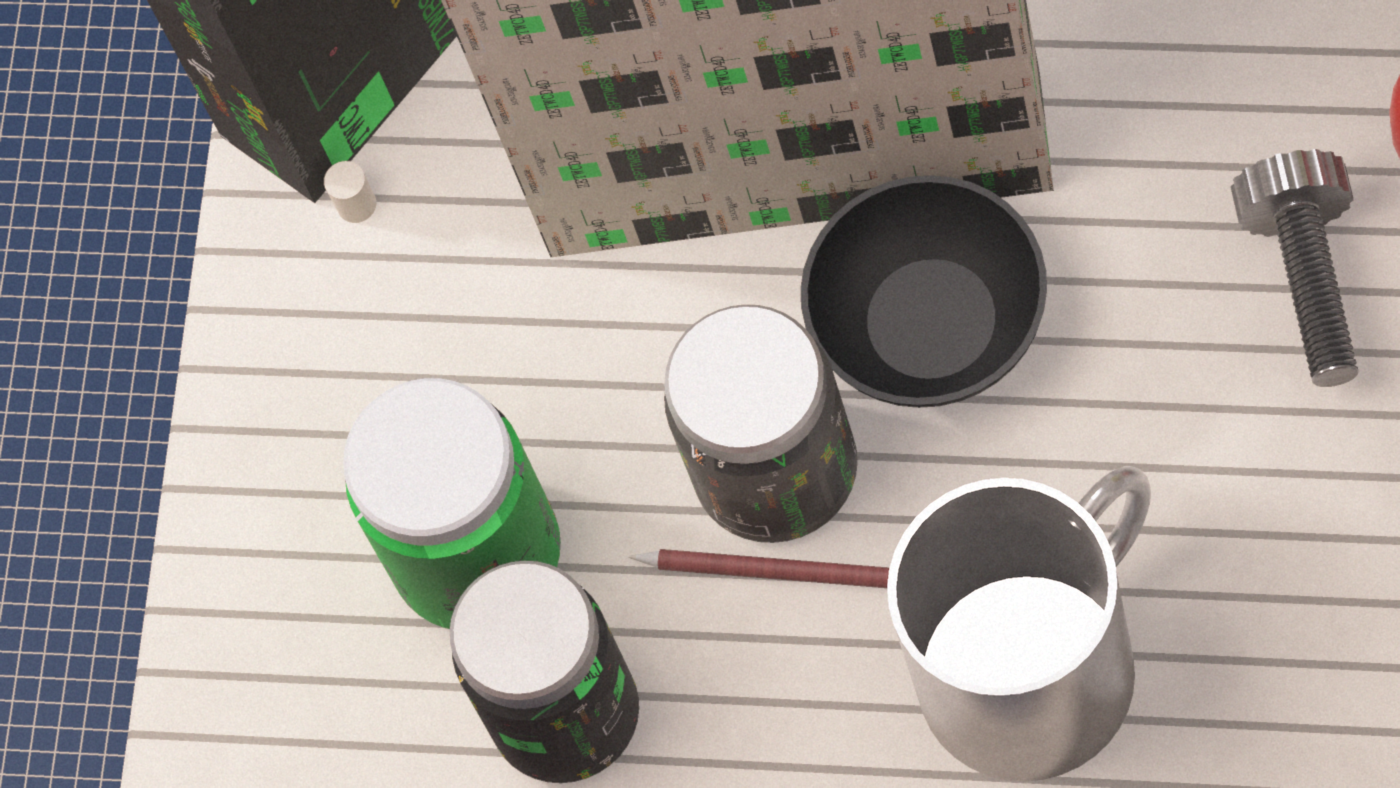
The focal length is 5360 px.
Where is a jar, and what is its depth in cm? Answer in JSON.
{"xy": [543, 672], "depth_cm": 207.8}
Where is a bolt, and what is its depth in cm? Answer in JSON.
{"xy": [1298, 221], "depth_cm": 218.6}
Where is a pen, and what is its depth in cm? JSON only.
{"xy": [766, 568], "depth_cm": 218.8}
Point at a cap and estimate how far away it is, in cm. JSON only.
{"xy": [350, 192], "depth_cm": 225.6}
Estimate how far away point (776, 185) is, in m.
2.21
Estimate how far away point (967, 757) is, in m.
2.14
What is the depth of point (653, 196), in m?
2.21
